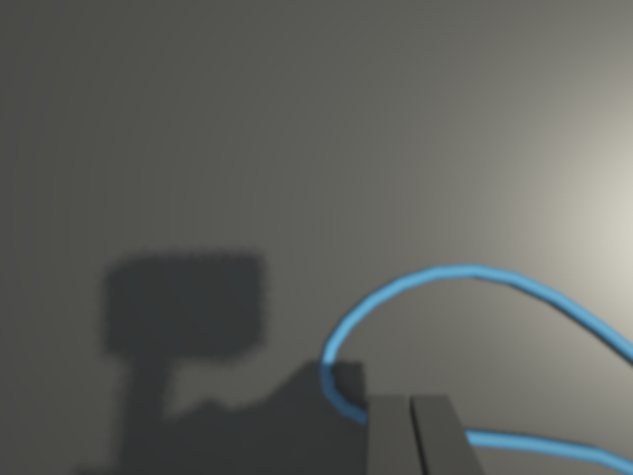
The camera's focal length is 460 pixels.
measured depth of the point at x=395, y=136 (mm) ... 137
direct distance the point at x=395, y=136–the point at x=6, y=327 (mm) ... 158
closer to camera (the point at x=175, y=13 vs the point at x=431, y=163) ... point at x=431, y=163
the point at x=303, y=428 depth estimate (mm) ... 141
the point at x=45, y=82 distance from viewpoint (mm) ... 184
camera range to the point at x=6, y=327 (mm) ... 181
depth of the point at x=357, y=385 (mm) ... 137
direct distance the point at x=45, y=82–the point at x=175, y=13 (mm) ... 60
